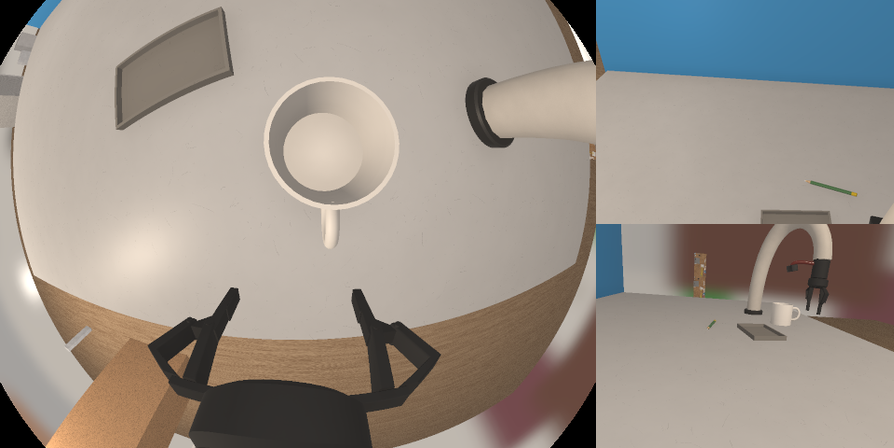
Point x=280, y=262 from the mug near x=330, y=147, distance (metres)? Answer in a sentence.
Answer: In the real scene, point x=280, y=262 and the mug near x=330, y=147 are separated by 0.128 meters, point to point.
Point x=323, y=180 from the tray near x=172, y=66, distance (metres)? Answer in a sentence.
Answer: In the real scene, point x=323, y=180 and the tray near x=172, y=66 are separated by 0.221 meters, point to point.
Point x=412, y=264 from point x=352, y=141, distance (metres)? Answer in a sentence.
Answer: In the real scene, point x=412, y=264 and point x=352, y=141 are separated by 0.153 meters, point to point.
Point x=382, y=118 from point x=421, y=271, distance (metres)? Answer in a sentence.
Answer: In the real scene, point x=382, y=118 and point x=421, y=271 are separated by 0.186 meters, point to point.
